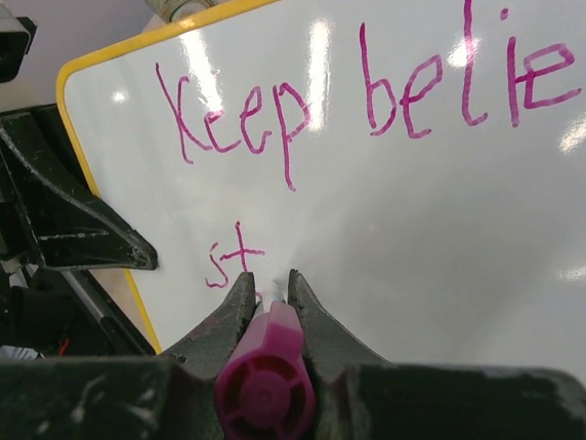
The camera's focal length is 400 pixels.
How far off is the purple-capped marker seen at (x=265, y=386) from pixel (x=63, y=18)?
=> 72.0 cm
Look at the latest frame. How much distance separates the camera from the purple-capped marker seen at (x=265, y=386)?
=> 6.8 cm
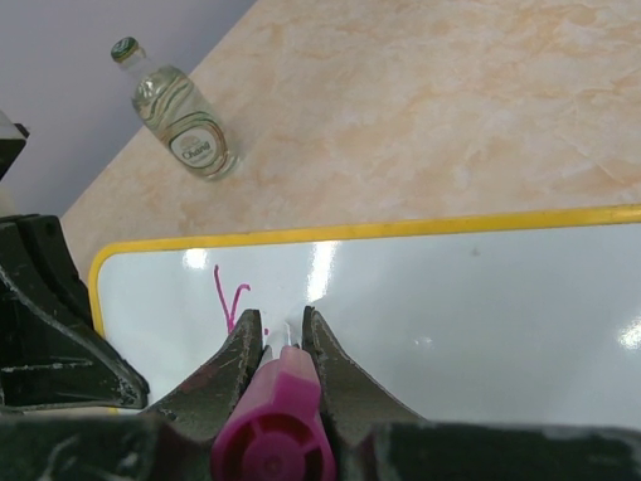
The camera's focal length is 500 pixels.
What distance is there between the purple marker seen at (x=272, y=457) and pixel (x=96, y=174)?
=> 73.5 cm
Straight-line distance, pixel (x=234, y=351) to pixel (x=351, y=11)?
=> 61.5 cm
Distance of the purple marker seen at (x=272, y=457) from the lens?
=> 6.2 cm
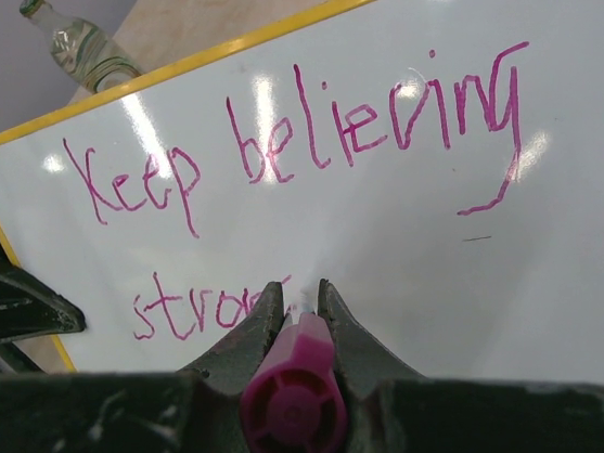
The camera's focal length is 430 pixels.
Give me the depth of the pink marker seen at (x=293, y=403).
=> 6.8 cm
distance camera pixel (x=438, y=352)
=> 20.2 cm
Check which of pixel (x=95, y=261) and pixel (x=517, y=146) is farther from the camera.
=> pixel (x=95, y=261)
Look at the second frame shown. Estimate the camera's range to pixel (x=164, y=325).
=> 24.2 cm
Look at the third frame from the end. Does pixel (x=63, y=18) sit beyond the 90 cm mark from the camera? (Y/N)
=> N
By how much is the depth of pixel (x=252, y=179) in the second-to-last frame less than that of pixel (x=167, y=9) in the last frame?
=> 13.4 cm
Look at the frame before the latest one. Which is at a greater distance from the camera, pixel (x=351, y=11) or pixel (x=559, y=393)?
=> pixel (x=351, y=11)
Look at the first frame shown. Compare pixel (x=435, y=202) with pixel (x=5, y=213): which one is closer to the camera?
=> pixel (x=435, y=202)
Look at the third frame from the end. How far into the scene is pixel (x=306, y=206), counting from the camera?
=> 18.8 cm
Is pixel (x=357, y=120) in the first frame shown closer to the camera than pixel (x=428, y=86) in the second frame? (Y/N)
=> Y
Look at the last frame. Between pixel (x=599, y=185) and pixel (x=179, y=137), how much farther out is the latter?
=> 5.3 cm
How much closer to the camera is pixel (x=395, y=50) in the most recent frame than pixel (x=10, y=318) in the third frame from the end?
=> 21.1 cm
